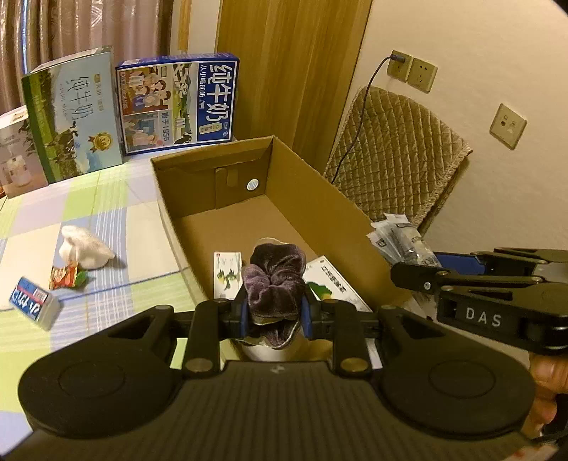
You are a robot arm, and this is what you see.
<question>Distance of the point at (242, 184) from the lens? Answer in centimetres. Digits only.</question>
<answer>45.3</answer>
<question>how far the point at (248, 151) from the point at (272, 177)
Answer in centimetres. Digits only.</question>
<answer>7.5</answer>
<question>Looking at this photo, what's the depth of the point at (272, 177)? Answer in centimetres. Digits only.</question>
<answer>46.6</answer>
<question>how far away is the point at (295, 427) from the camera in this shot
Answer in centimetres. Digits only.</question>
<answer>4.0</answer>
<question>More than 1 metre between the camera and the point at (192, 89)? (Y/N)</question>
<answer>N.</answer>
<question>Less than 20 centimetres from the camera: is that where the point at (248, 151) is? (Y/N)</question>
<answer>N.</answer>
